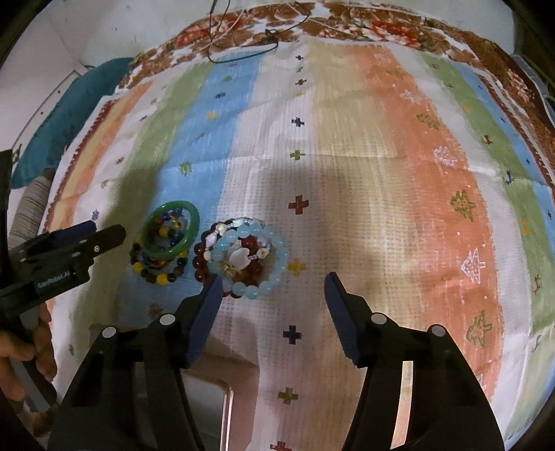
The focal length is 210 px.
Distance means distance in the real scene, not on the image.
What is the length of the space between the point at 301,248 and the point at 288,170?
0.273ft

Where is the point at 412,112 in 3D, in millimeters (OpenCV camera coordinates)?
(195, -163, 227)

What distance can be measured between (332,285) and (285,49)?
495mm

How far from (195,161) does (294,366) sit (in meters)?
0.25

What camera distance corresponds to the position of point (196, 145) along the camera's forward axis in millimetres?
261

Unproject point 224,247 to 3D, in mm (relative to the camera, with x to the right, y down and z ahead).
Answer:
(-46, 18, 184)

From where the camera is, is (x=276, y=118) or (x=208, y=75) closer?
(x=276, y=118)

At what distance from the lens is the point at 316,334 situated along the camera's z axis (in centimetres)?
14.9

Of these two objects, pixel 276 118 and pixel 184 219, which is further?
pixel 276 118

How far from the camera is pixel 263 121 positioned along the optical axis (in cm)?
25.0

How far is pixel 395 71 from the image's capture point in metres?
0.28

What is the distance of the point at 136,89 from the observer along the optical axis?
448 millimetres

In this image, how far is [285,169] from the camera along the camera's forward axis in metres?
0.21

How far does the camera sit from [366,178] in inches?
7.67

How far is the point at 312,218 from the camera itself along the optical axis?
189 millimetres

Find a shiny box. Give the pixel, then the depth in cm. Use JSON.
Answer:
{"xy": [208, 399], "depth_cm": 8.6}

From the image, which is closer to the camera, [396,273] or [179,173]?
[396,273]

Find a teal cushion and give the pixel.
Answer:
(69,115)

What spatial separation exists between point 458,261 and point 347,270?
118 millimetres
